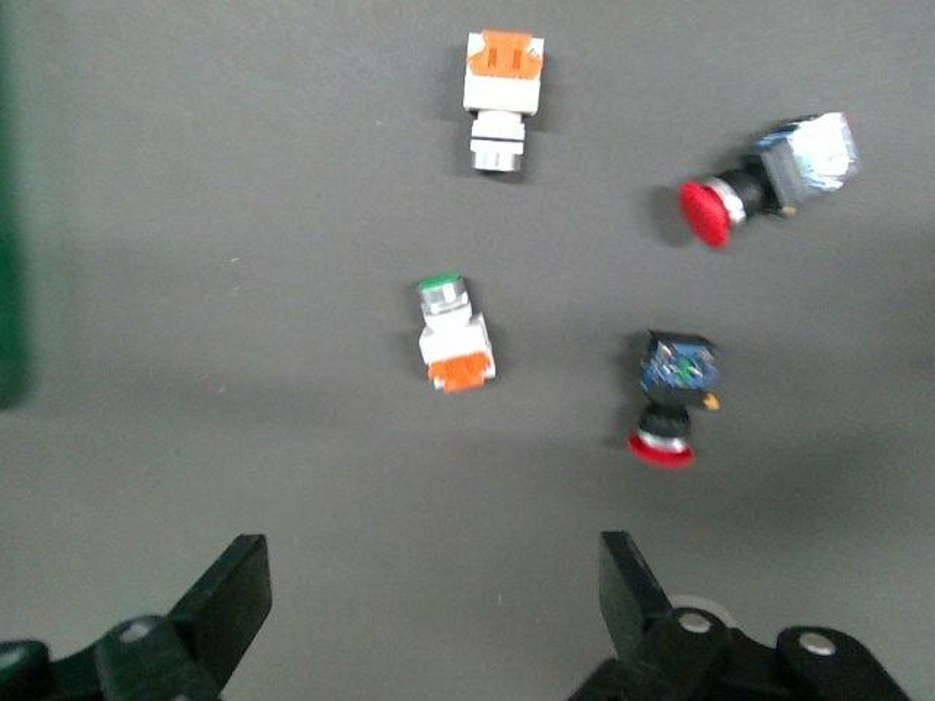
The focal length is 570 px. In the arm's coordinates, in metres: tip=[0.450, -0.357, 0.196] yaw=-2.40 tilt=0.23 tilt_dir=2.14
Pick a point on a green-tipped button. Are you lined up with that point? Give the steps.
Green-tipped button: at (455, 335)
Where the gripper would land: (464, 375)
Offset right in the image ≈ -0.005 m
Offset up in the image ≈ 0.024 m
Image right, in the arm's axes = (cos(yaw), sin(yaw)) = (cos(-2.40), sin(-2.40)) = (-0.737, -0.675)
Image up, in the arm's axes = (-sin(yaw), cos(yaw)) = (0.675, -0.737)
Move = offset right * image right + offset up * image up = -0.005 * (-0.737, -0.675) + 0.024 * (0.675, -0.737) = (0.020, -0.014) m
Goal = tip + move = (0.450, -0.357) + (0.020, -0.014) = (0.470, -0.371) m
Length of the move = sqrt(0.020^2 + (-0.014)^2) = 0.024 m
Lined up (within 0.02 m)? 0.024 >= 0.02, so no
